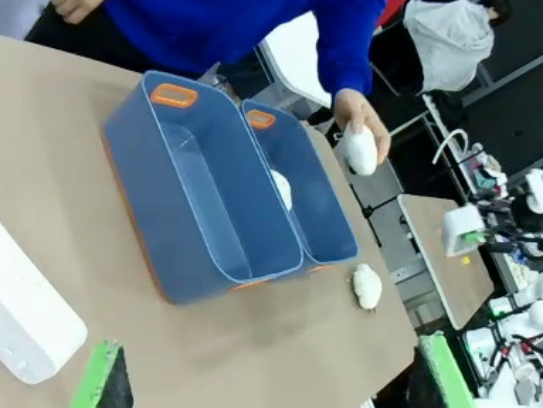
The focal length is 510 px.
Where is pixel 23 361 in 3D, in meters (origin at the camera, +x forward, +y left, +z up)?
(0.361, 0.197, -0.124)

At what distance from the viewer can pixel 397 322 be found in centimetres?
108.5

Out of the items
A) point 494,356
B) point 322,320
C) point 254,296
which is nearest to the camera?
point 254,296

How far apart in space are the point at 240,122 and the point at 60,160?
0.278 metres

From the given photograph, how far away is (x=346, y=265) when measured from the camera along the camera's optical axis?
1012 millimetres

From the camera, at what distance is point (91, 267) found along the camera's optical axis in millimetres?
510

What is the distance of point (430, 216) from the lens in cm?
230.8

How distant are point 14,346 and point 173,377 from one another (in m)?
0.209

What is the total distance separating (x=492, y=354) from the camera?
201.7cm

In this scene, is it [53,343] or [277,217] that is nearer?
[53,343]

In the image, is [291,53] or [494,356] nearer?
[291,53]

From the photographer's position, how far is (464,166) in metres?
4.421

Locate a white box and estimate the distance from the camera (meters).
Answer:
[4, 316], 0.341 meters

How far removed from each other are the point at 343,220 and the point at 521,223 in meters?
0.368

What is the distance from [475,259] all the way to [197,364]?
2429 mm

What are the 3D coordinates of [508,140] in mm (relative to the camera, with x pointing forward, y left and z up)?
(4475, -2226, 603)

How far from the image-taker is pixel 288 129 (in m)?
0.912

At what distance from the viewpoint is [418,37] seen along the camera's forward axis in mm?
3032
